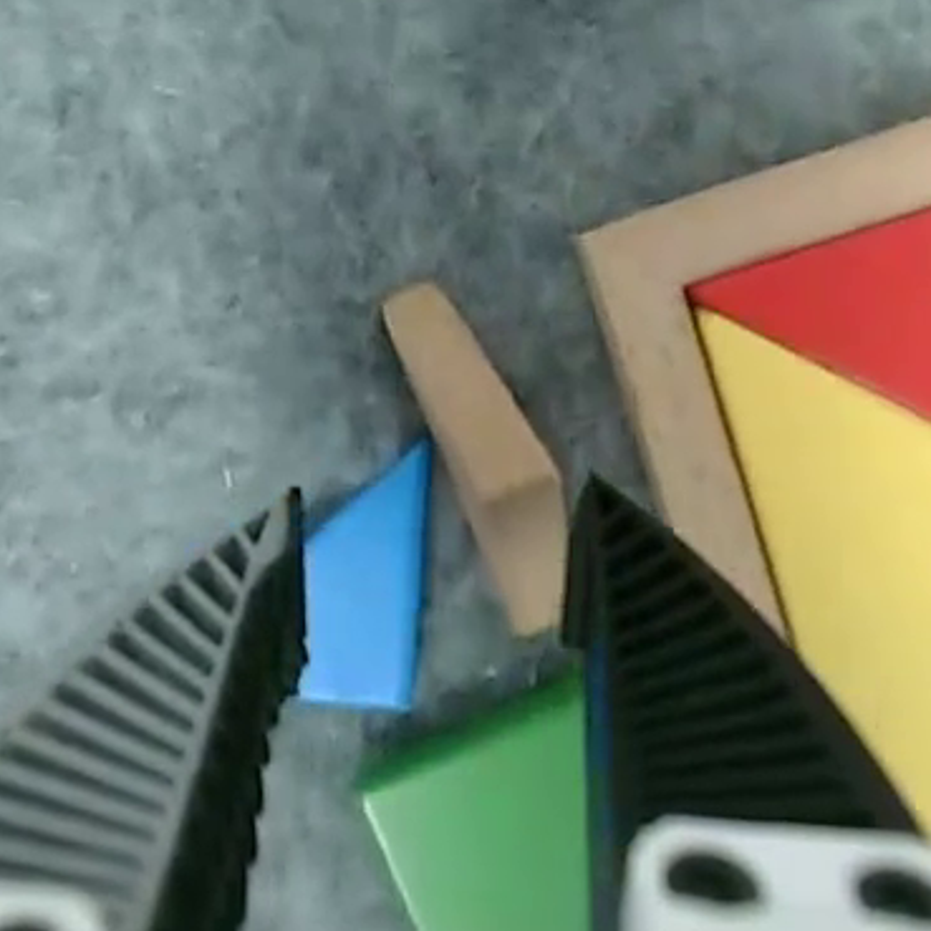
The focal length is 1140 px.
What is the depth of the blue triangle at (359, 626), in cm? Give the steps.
Actual size ≈ 2.7 cm
Edges: (354, 707), (370, 483)
Apparent size = √((370 - 354)² + (707 - 483)²) = 225 px
Distance = focal length × actual size / apparent size = 1140 × 2.7 / 225 = 13.7 cm
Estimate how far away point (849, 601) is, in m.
0.13
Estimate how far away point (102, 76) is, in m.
0.14
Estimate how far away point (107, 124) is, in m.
0.14
